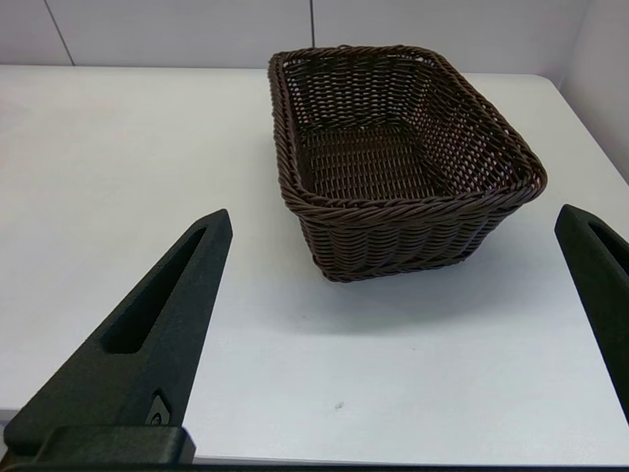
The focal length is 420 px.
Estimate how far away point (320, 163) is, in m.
0.51
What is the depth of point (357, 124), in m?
0.57
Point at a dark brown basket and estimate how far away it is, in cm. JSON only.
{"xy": [409, 168], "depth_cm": 50.0}
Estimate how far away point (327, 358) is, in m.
0.32
